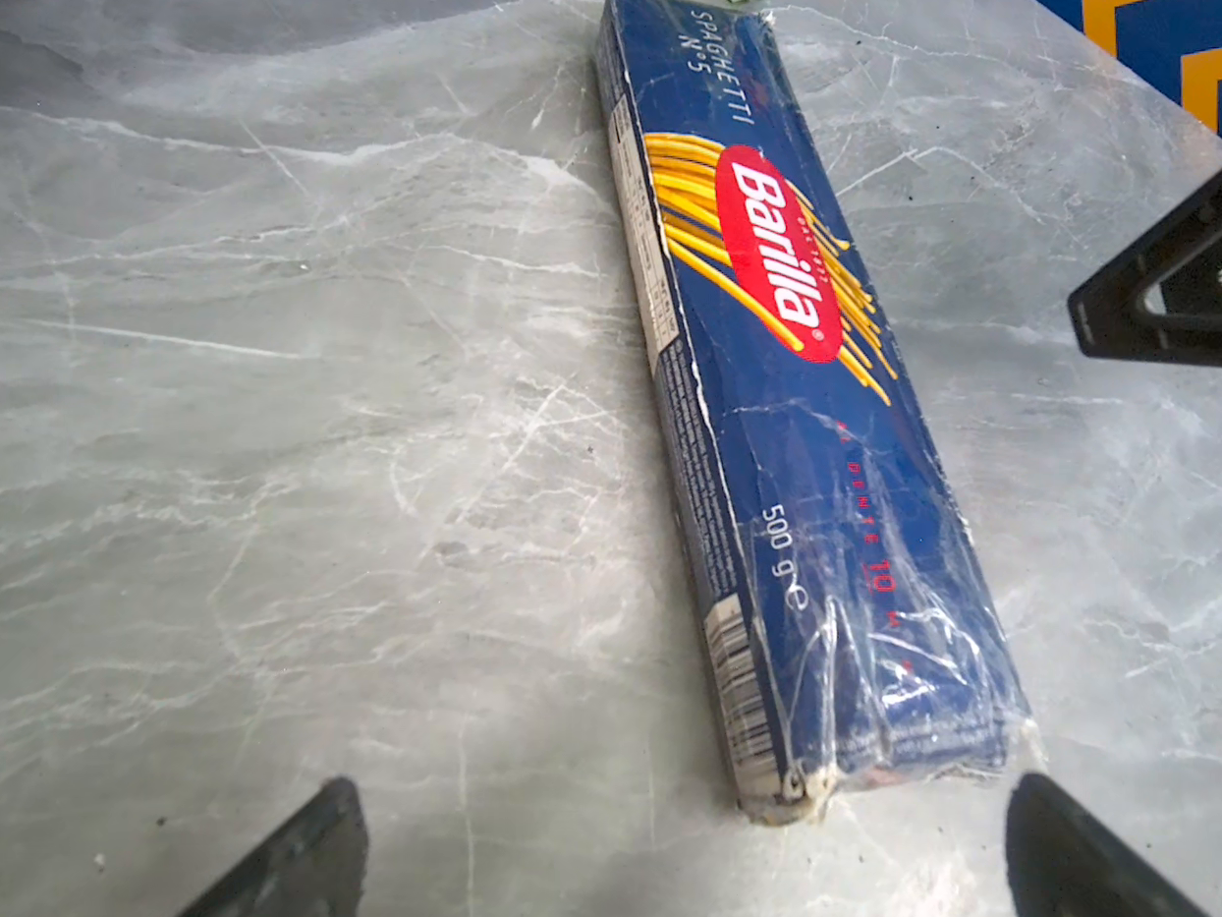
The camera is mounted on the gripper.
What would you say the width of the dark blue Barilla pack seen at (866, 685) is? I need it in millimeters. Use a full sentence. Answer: To grasp the dark blue Barilla pack seen at (866, 685), the gripper must open about 71 millimeters.
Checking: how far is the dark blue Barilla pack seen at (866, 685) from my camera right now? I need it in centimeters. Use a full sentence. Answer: The distance from the camera to the dark blue Barilla pack seen at (866, 685) is 14.0 centimeters.
